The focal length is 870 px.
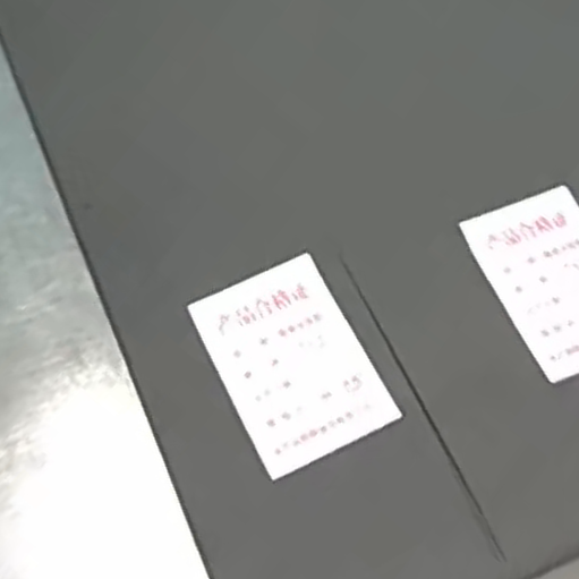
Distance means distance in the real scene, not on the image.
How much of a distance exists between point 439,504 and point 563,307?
13.9cm

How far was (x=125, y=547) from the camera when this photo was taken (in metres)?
0.492

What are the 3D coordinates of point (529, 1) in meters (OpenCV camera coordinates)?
(0.144, -0.173, 0.512)

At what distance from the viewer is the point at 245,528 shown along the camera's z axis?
43.8 centimetres

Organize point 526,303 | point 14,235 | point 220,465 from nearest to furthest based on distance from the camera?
point 220,465, point 526,303, point 14,235

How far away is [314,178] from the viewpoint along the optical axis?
0.511 metres

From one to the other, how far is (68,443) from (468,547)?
232 mm

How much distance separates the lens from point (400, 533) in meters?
0.436

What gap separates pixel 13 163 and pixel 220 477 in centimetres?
27.1

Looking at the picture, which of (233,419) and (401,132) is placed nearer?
(233,419)

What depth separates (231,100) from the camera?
1.676 ft

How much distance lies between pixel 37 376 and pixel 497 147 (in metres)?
0.311

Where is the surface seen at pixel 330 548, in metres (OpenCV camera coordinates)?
(0.019, 0.123, 0.432)

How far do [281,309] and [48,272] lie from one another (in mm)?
174

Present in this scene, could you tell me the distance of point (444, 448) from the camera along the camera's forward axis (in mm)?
457

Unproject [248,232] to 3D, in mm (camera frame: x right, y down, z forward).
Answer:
(-24, -33, 505)

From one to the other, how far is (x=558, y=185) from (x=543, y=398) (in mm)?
139

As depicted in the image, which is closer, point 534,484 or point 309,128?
point 534,484

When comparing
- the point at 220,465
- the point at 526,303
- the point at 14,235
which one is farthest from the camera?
the point at 14,235

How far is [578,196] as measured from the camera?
1.755 ft

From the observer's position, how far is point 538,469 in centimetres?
45.6

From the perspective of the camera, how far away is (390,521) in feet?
1.437

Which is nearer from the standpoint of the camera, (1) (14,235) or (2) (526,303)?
(2) (526,303)
